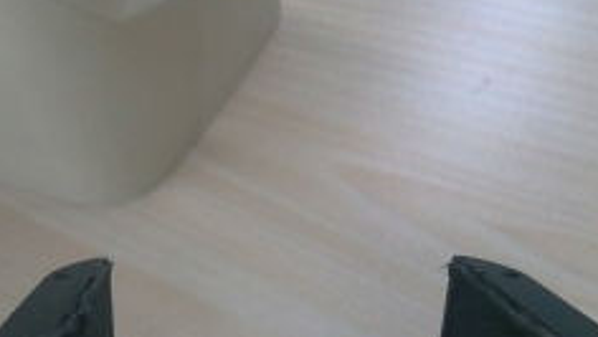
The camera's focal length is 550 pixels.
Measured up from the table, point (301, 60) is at 0.0 centimetres.
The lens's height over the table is 14.0 centimetres.
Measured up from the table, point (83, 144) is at 3.0 centimetres.
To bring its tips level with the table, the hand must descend 4.4 centimetres.
